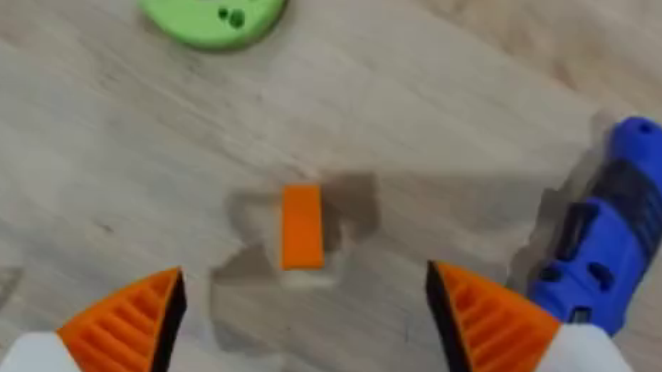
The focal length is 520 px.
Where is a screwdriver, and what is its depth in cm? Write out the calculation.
Location: (612, 231)
Endpoints: (573, 202), (658, 248)
Size in the image = √((658 - 573)² + (248 - 202)²) = 97 px
True size ≈ 5.2 cm
Depth = focal length · true size / size in the image = 520 · 5.2 / 97 = 27.9 cm
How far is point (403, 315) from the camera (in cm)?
33.1
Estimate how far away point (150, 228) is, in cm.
33.1
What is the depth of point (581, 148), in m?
0.32
